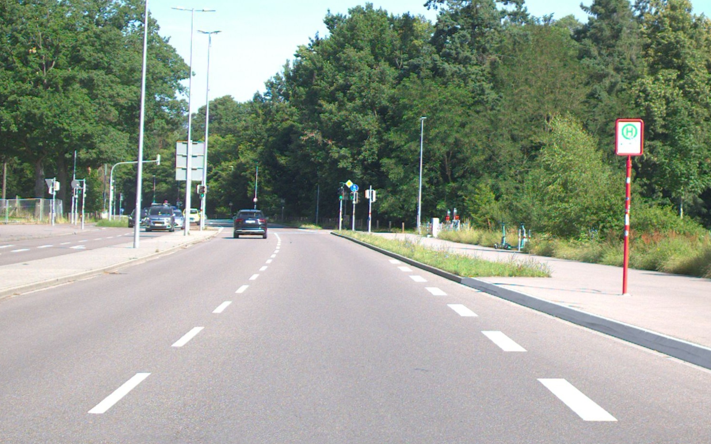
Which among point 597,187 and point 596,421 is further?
point 597,187

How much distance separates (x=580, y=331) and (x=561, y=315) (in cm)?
319

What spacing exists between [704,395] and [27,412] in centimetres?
581

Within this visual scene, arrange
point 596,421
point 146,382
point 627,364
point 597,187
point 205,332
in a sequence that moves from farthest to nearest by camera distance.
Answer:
point 597,187 > point 205,332 > point 627,364 > point 146,382 > point 596,421

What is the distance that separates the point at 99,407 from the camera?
12.8 m

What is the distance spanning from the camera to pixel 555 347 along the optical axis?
62.4 feet

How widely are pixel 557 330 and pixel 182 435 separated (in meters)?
11.1

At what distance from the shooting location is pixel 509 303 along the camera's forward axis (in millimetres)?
27713

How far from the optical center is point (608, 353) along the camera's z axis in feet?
60.2

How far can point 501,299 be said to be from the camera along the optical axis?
28.8 meters

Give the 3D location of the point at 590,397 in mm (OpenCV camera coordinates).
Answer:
(1992, 1476, 13903)

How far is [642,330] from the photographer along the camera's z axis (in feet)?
66.0

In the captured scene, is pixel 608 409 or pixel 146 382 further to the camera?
pixel 146 382

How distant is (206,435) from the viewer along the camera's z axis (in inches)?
447

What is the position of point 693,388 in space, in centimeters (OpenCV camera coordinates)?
(304, 149, 1476)

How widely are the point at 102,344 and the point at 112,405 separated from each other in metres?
5.70

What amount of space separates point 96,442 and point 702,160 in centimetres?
5190

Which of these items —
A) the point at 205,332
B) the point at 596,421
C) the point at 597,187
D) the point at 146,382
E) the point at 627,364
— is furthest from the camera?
the point at 597,187

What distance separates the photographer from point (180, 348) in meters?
18.0

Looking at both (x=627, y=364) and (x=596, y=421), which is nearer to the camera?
(x=596, y=421)

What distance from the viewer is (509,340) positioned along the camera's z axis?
19.9 metres

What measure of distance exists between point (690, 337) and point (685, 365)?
1.79 metres

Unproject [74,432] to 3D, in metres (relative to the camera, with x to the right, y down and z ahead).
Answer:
(-1.92, 1.43, 11.31)
